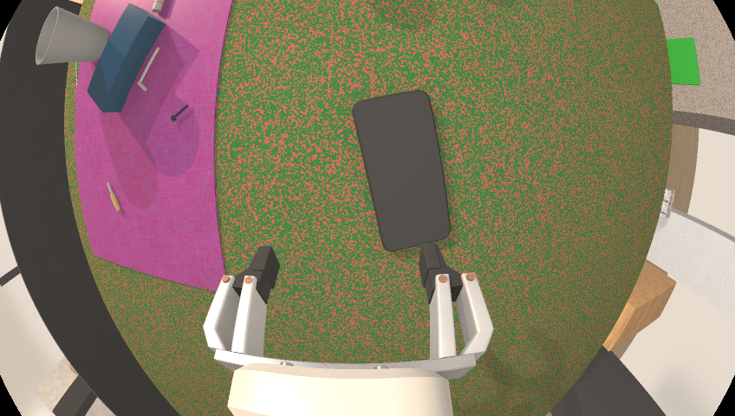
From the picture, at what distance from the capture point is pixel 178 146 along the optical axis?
21.3 cm

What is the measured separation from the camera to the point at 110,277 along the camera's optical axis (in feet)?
0.861

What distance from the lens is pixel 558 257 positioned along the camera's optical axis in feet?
0.923

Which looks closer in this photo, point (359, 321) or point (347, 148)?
point (347, 148)

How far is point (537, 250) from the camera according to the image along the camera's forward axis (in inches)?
10.81

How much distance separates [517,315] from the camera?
1.006 feet

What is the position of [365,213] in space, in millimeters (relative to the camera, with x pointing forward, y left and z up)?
(248, 2, -6)

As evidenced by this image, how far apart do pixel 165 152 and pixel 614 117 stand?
593 millimetres

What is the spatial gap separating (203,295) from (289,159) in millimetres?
223

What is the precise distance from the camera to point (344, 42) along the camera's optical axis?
19.8 centimetres

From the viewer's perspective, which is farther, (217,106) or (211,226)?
(211,226)

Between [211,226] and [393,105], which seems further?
[211,226]

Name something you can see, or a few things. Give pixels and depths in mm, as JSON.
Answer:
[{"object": "plug", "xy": [113, 198], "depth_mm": 217}, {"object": "phone", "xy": [403, 168], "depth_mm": 228}, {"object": "hex key", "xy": [146, 68], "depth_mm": 179}, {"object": "bolt", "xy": [174, 116], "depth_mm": 199}]

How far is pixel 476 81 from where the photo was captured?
0.213 m

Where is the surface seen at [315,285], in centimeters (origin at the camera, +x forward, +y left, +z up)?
(27.1, 5.8, -8.8)

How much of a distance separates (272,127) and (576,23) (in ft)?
1.335

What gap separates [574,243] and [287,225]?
38.5cm

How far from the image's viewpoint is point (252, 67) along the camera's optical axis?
0.653 feet
